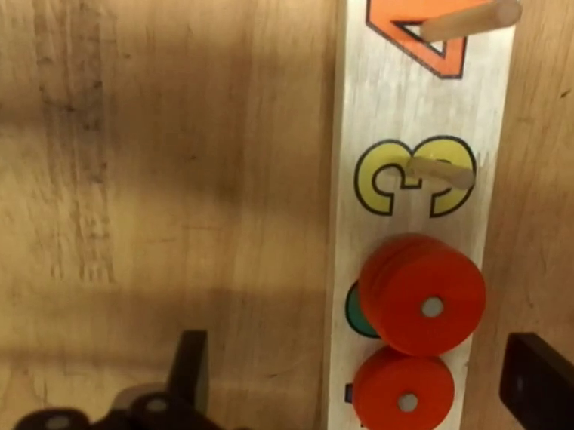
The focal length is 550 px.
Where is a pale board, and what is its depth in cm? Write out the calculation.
Pixel: (420, 93)
Edges: (331, 218), (486, 228)
Span in pixels = sqrt((486 - 331)^2 + (228 - 218)^2) = 155 px
Actual span ≈ 5.4 cm
Depth = focal length * actual span / span in pixels = 550 * 5.4 / 155 = 19.2 cm
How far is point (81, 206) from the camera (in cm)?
18.4
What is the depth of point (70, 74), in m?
0.171
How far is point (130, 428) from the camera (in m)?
0.111
